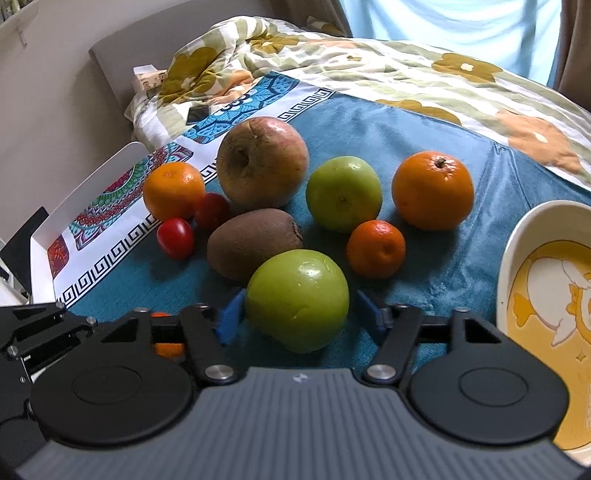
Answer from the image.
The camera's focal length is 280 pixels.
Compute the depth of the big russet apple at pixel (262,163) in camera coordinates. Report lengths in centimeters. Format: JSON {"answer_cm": 18.1}
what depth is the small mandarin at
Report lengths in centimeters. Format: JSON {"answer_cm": 15.6}
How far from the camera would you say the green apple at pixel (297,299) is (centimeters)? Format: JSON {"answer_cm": 12.5}
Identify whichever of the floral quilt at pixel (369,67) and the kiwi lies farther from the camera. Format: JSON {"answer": "floral quilt"}
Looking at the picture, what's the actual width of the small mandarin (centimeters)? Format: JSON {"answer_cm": 3.6}
